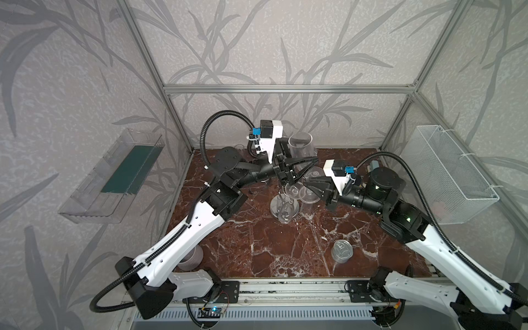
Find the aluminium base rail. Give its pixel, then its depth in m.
(285, 300), 0.742 m
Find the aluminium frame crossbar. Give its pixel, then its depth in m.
(167, 89), 0.959 m
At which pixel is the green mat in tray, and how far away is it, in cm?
(131, 173), 64.2 cm
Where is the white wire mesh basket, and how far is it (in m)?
(459, 190), 0.616 m
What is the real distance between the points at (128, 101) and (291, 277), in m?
0.924
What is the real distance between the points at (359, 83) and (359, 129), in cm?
29.6
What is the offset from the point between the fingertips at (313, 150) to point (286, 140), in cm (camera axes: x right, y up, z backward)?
-6.3, 2.5, -1.8
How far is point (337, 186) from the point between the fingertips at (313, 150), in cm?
10.5
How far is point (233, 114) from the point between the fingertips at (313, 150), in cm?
19.9
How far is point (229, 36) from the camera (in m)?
0.819
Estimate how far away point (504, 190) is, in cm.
60.3
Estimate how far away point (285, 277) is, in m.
0.791
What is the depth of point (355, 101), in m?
1.052
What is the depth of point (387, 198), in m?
0.443
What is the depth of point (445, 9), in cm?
75.1
